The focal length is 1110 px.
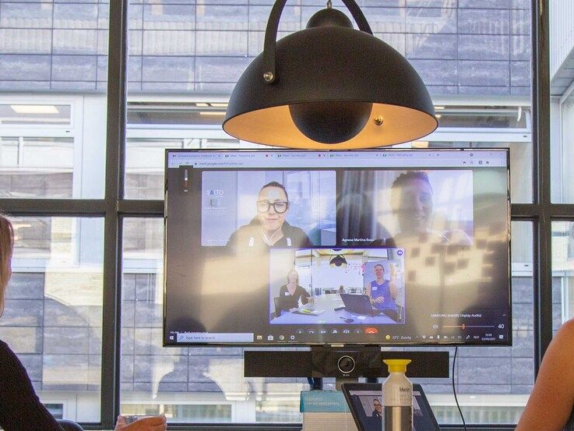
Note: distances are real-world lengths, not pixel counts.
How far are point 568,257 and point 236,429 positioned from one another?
5.05ft

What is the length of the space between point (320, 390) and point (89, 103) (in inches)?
70.5

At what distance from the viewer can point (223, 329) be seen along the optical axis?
4.14m

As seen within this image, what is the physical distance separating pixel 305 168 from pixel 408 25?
38.7 inches

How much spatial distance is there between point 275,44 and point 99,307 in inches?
80.3

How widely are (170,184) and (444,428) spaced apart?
148cm

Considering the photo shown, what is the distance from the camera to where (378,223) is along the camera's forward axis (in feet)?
13.8

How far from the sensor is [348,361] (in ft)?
13.1

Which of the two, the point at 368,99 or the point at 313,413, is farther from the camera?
the point at 313,413

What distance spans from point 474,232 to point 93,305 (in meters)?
1.58

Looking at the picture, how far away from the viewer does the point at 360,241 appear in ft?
13.7

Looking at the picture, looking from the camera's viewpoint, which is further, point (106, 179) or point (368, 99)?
point (106, 179)

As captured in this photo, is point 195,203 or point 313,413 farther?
point 195,203

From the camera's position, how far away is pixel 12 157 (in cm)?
465

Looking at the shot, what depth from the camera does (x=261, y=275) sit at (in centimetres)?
416

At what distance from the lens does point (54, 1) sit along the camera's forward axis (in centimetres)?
474

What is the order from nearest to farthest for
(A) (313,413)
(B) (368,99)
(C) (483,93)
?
1. (B) (368,99)
2. (A) (313,413)
3. (C) (483,93)

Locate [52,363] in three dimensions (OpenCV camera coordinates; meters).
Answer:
(-0.96, 0.60, 4.54)

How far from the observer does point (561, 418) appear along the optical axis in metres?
2.34

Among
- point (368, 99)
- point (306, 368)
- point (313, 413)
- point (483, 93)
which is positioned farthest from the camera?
point (483, 93)

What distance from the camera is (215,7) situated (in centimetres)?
481

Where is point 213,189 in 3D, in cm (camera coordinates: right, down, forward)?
(-28, -10, 423)

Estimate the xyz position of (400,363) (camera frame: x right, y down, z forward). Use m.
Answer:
(0.22, 0.28, 2.09)
